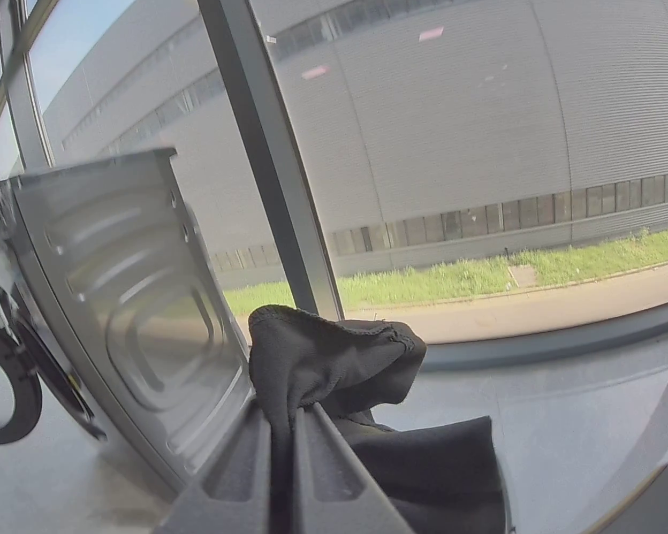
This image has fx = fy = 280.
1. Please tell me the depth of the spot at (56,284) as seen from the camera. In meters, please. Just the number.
0.286
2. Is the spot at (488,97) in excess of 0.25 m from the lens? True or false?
True.
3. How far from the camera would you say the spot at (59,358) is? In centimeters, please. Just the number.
31.0
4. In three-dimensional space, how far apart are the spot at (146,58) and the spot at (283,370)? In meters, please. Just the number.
1.128
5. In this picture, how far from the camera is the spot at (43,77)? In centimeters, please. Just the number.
78.7
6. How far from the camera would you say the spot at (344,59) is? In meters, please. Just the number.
0.592
